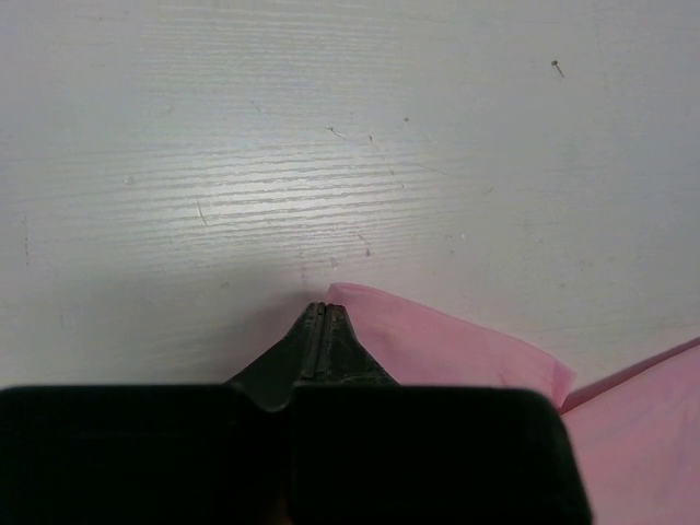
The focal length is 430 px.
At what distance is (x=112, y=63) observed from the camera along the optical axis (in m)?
0.178

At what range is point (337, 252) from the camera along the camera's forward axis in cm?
20.0

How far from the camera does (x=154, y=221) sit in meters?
0.184

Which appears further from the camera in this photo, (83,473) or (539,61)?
(539,61)

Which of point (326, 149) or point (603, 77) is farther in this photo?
point (603, 77)

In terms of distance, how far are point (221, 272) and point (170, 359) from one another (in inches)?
1.73

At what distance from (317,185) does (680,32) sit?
0.221 meters

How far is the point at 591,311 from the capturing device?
0.229 m

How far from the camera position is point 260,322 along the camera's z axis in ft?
0.638

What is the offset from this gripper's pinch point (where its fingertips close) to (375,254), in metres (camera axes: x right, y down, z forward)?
(0.021, -0.023, 0.054)

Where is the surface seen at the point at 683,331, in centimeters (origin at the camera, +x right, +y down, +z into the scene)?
(19.4, 3.7, 24.2)

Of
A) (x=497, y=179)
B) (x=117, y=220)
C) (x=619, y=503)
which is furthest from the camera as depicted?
(x=619, y=503)

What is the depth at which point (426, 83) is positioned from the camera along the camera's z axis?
0.206 m

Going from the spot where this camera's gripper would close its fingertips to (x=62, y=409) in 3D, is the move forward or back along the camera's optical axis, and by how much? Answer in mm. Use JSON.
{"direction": "back", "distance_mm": 116}

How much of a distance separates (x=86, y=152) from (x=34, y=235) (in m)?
0.040

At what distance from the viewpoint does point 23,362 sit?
176 mm

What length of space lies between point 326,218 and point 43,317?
0.417 feet

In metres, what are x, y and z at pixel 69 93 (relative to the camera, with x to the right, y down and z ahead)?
(-0.113, -0.072, 0.176)

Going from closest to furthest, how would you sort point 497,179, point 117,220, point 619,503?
point 117,220, point 497,179, point 619,503

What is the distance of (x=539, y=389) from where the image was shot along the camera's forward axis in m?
0.222

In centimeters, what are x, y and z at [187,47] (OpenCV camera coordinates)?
(-6.7, -9.5, 18.4)

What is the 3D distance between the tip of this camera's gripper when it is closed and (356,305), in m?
0.053

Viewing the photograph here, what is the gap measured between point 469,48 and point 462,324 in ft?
0.446

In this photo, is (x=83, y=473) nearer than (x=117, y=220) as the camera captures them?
Yes

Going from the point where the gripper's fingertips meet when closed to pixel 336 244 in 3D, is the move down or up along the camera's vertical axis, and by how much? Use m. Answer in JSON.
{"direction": "up", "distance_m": 0.027}

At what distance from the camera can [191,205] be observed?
0.187 metres

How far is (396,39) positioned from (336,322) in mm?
149
